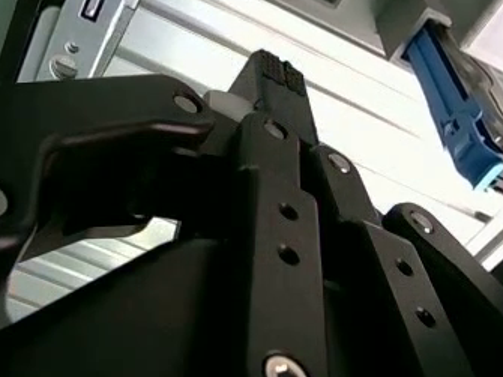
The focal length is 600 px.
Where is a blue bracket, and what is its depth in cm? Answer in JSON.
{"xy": [457, 111], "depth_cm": 26.1}
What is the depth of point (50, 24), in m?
0.197
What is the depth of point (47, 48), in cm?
20.2
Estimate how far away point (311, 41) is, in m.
0.381
